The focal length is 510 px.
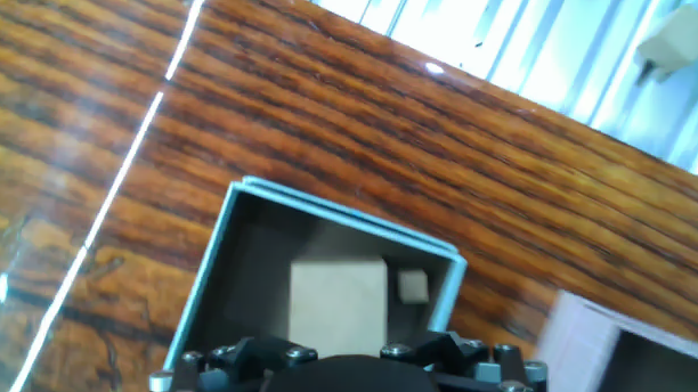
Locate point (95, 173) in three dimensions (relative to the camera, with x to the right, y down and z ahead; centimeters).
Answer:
(-18.6, -1.6, 38.2)

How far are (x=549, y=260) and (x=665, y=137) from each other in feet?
0.398

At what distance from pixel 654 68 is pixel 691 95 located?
0.033 meters

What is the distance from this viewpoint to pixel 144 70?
14.96 inches

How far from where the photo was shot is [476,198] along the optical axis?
0.373 m

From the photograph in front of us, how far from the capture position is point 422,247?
307mm

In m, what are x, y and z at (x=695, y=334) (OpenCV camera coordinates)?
(0.250, 0.100, 0.369)

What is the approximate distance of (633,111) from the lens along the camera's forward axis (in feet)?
1.210

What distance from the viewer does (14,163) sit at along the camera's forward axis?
384 mm

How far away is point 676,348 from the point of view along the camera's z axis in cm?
29.6

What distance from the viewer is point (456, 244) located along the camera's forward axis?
0.374m

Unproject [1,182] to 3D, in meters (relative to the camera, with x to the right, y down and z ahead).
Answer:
(-0.255, -0.010, 0.384)

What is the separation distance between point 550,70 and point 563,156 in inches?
2.49

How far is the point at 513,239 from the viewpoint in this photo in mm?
373

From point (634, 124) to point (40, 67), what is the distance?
43.3 cm

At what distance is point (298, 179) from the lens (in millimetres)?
378

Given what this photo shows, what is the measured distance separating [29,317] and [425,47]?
0.352 metres

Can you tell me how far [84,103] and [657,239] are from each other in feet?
1.400
